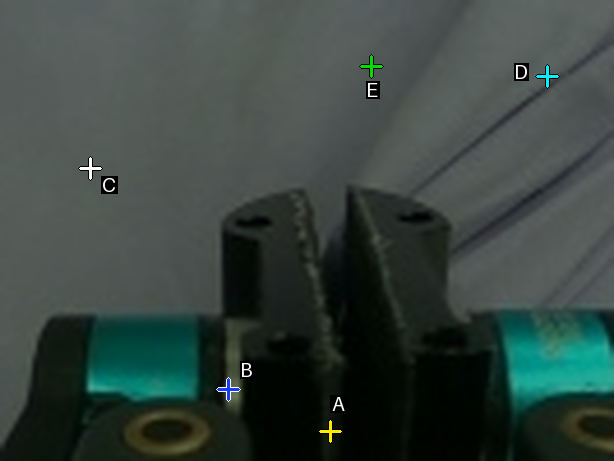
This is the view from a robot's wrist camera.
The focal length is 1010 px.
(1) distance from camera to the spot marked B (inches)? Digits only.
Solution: 3.3
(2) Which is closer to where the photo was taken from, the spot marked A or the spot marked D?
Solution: spot marked A
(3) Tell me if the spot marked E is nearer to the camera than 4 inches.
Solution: Nope.
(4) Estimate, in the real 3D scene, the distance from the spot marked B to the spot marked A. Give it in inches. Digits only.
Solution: 0.4
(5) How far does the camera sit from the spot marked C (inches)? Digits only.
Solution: 5.3
